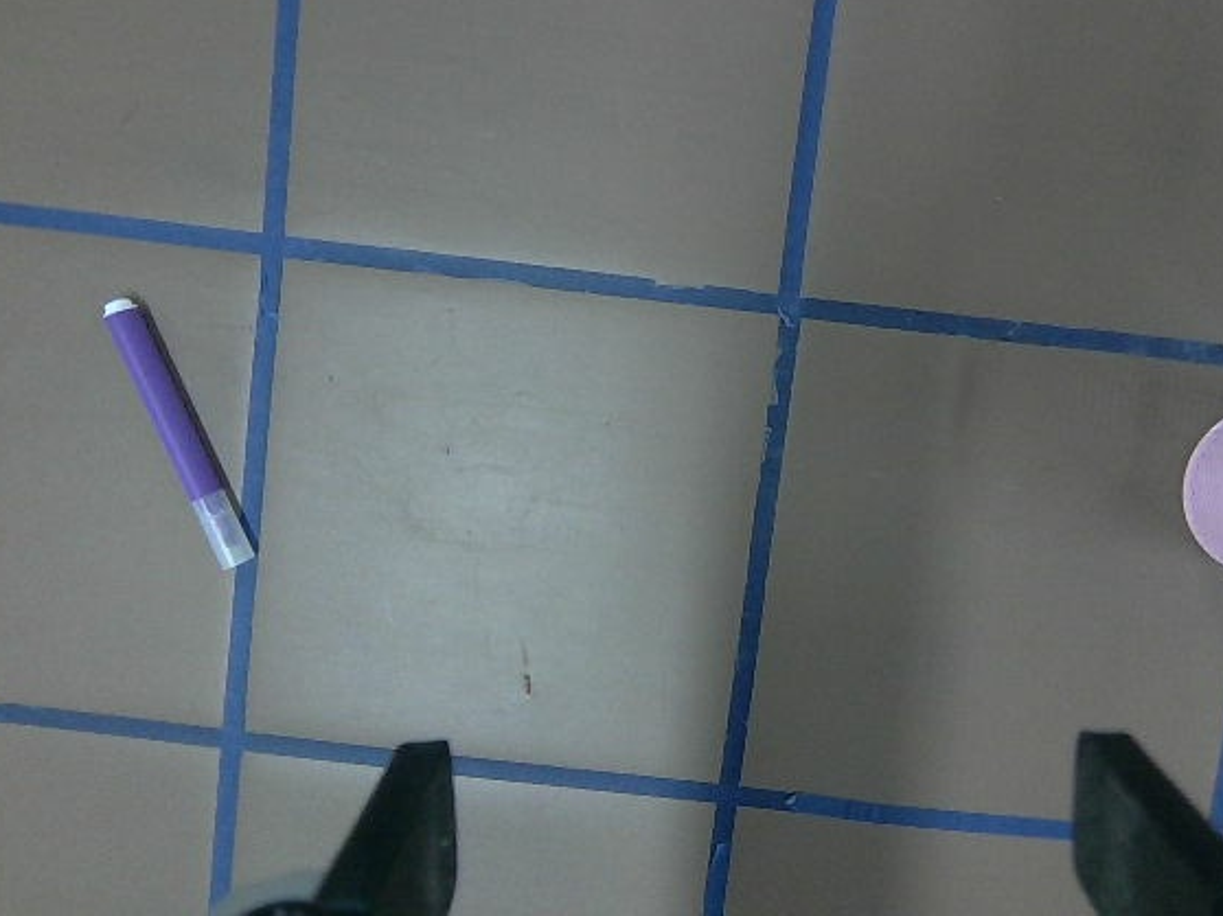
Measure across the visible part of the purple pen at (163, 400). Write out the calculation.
True span ≈ 13.4 cm
Edge pixels: (116, 299), (240, 563)
Span in the image = √((240 - 116)² + (563 - 299)²) = 292 px
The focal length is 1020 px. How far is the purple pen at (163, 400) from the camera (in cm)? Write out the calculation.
Depth = focal length × true span / span in the image = 1020 × 13.4 / 292 = 46.8 cm
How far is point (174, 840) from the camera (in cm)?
49.9
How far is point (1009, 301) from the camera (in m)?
0.473
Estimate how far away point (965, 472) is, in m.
0.481
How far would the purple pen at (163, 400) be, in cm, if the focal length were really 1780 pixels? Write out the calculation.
Depth = focal length × true span / span in the image = 1780 × 13.4 / 292 = 81.7 cm
